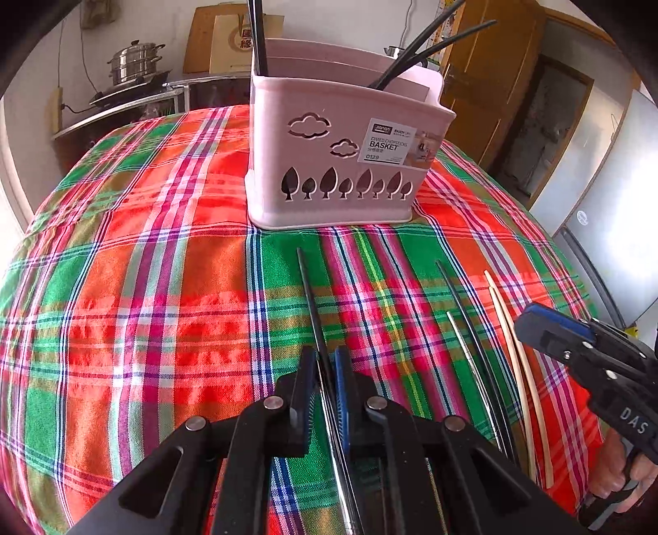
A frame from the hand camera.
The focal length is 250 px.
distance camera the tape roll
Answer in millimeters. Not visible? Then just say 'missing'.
missing
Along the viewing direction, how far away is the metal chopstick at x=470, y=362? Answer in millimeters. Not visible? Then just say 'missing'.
141mm
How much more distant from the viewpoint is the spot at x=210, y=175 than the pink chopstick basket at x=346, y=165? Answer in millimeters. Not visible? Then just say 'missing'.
50mm
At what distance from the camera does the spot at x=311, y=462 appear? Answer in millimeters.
96mm
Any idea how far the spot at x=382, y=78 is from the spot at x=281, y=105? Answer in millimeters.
65mm
